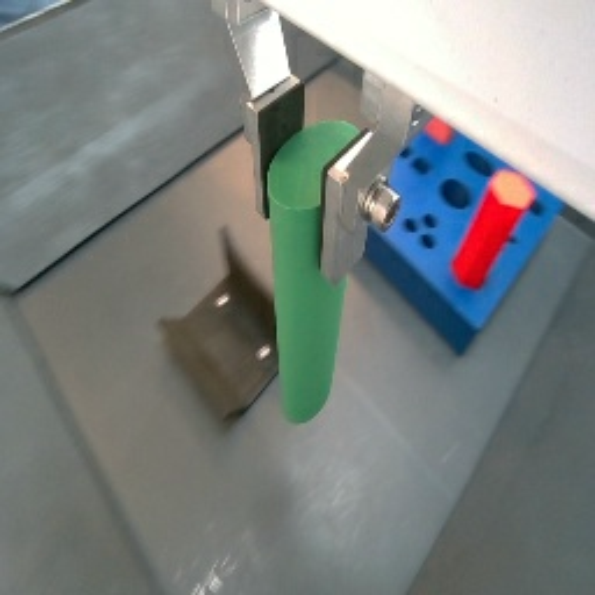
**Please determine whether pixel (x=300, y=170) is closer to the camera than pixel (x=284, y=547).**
yep

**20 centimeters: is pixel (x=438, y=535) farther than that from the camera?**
yep

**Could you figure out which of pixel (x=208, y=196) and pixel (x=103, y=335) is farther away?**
pixel (x=208, y=196)

